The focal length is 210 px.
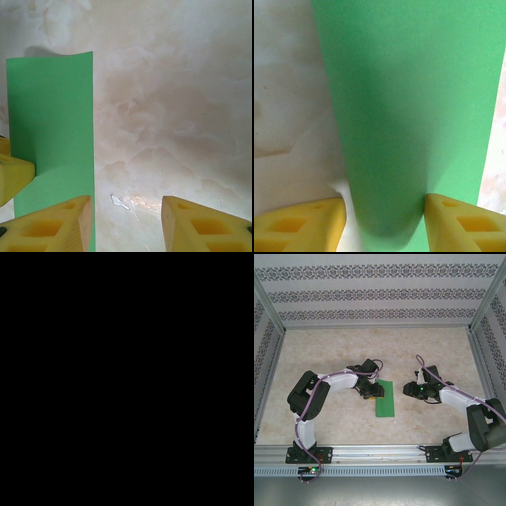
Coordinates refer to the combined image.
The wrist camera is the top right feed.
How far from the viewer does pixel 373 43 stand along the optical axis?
2.32 inches

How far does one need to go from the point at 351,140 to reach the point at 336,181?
2.0cm

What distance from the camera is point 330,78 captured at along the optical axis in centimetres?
6.3

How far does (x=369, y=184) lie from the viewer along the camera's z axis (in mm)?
82

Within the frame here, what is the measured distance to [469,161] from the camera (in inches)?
4.50

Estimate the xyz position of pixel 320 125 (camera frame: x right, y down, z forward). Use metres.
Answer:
(-0.020, 0.000, 0.068)

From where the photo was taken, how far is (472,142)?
109 millimetres

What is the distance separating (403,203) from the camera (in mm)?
92

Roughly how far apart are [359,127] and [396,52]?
2.7 cm

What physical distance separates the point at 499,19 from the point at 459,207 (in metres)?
0.08

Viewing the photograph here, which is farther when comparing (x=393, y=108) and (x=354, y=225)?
(x=354, y=225)

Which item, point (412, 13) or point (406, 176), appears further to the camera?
point (406, 176)

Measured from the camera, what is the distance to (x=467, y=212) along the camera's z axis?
0.236 feet

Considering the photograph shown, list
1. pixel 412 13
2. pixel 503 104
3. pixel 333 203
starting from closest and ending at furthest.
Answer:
pixel 412 13, pixel 333 203, pixel 503 104

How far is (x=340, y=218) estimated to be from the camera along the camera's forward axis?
86 mm

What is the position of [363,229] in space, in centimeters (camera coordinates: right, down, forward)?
(-0.8, 4.9, 9.7)

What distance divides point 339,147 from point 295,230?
0.03m

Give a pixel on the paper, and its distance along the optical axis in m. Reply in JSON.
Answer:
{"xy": [414, 94], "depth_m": 0.072}
